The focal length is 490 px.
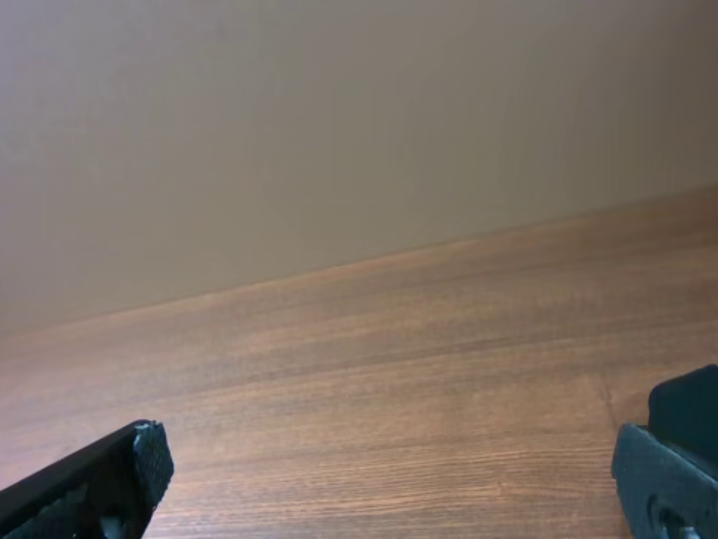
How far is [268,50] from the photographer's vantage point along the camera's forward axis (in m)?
0.533

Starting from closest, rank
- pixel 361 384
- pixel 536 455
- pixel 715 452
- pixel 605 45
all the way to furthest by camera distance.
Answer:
pixel 715 452 < pixel 536 455 < pixel 361 384 < pixel 605 45

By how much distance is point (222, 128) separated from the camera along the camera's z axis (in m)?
0.585

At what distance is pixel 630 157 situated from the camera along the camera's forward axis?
52.7 cm

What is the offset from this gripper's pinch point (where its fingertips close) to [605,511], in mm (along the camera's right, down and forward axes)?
(126, 96, 157)

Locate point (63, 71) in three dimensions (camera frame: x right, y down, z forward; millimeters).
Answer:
(-341, -230, 581)

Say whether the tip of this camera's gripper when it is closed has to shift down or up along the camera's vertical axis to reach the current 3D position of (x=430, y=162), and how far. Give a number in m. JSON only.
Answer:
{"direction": "up", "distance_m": 0.160}

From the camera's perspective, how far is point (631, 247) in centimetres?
47.0

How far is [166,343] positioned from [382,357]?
0.305 m

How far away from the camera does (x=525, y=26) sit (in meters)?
0.481

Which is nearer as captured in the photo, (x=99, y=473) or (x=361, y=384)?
(x=99, y=473)

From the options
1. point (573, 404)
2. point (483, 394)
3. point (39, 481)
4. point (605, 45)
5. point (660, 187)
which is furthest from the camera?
point (660, 187)

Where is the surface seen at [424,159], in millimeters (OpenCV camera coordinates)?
(77, -129, 565)

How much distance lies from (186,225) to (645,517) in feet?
2.130

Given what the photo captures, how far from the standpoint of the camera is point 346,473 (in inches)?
13.18

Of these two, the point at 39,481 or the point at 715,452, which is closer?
the point at 39,481

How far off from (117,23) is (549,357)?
56.1 centimetres

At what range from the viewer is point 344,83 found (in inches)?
21.15

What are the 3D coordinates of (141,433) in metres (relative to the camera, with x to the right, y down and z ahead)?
(-0.039, 0.029, 0.089)

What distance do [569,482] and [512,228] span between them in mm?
369

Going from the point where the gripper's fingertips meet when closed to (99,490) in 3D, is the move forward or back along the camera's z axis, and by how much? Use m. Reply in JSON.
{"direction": "back", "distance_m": 0.018}

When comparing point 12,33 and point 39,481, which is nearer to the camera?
point 39,481

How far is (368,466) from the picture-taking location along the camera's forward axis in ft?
1.094

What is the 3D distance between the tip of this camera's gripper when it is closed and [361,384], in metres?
0.329

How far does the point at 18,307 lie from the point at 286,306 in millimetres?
476

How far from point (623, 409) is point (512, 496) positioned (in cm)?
9.7

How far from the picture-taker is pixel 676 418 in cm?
25.2
